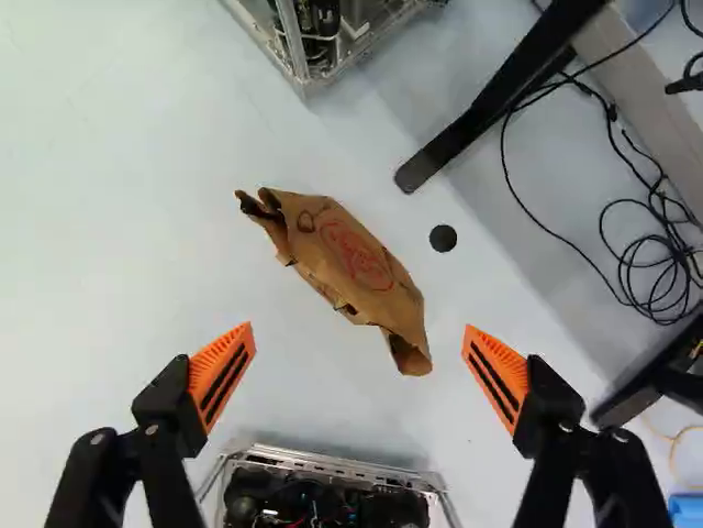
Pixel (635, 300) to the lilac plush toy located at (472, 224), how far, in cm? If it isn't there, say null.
null

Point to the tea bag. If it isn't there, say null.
null

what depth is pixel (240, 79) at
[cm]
64.1

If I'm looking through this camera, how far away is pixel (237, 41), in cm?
63.6

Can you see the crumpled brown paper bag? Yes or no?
Yes

